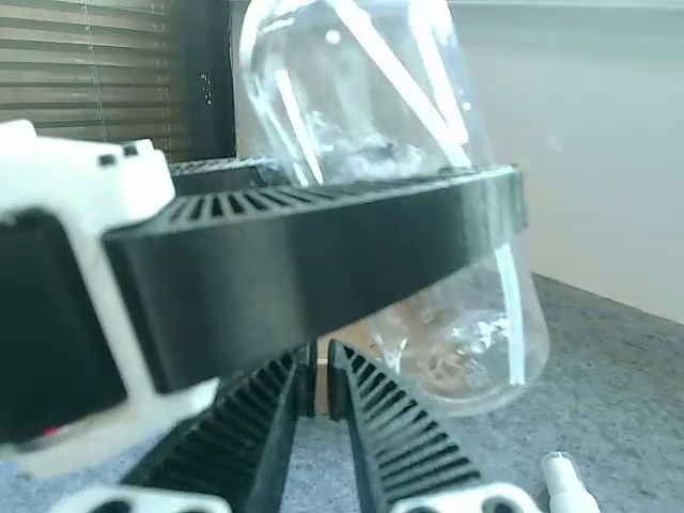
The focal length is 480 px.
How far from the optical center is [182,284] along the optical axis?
63 mm

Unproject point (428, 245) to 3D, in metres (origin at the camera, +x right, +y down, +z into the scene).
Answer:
(0.013, -0.002, 0.087)

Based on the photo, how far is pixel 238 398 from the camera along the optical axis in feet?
0.331

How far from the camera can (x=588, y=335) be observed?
0.391 metres

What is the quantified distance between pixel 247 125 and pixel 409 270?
70.8 cm

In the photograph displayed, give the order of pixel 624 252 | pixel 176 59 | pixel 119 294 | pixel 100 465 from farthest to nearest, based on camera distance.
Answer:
1. pixel 176 59
2. pixel 624 252
3. pixel 100 465
4. pixel 119 294

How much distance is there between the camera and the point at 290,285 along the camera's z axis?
71mm

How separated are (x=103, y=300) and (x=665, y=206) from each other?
17.40 inches

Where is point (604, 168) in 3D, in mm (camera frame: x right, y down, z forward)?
(217, -77, 419)

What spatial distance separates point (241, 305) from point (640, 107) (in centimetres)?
42.1

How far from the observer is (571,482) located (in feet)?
0.791

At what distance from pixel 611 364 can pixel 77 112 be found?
2.173 feet

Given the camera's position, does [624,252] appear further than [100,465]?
Yes

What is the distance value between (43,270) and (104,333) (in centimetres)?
1.1

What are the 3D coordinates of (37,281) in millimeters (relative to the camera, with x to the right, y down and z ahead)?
(-40, 3, 61)

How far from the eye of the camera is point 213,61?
2.311 feet

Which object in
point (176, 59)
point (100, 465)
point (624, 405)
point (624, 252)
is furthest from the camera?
point (176, 59)

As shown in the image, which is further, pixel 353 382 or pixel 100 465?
pixel 100 465

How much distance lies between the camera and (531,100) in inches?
17.39

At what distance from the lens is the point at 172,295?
0.063 metres

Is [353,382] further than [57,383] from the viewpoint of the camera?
Yes

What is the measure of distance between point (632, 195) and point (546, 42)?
150 mm

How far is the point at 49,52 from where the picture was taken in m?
0.582
